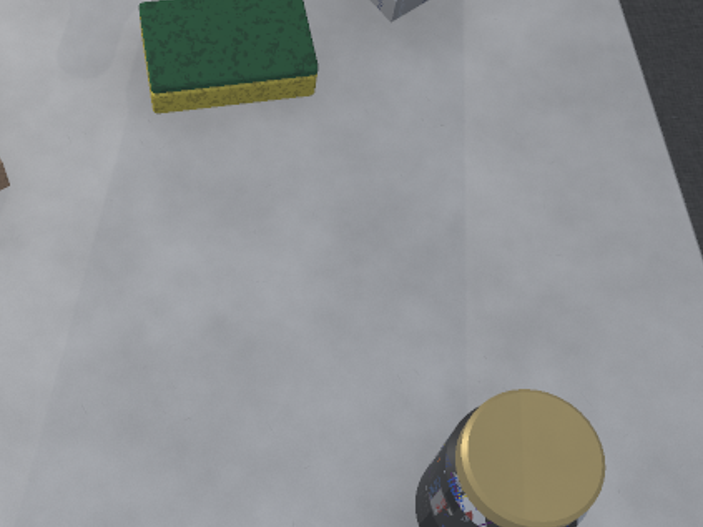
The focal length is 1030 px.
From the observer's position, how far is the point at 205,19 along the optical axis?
0.58 meters

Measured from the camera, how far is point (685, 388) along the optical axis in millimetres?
541

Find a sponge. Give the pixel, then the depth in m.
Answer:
[228, 49], 0.573 m

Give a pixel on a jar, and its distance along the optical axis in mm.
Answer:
[509, 481], 407 mm

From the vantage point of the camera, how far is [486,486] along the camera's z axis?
40.5 cm

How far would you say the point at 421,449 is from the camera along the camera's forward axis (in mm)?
508

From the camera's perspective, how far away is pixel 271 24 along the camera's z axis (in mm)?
584

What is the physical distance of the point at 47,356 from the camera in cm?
50.5

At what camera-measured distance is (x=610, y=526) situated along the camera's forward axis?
503 millimetres

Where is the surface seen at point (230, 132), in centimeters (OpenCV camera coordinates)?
(-6.8, -7.4, 57.9)

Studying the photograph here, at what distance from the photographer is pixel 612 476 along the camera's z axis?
1.688 ft
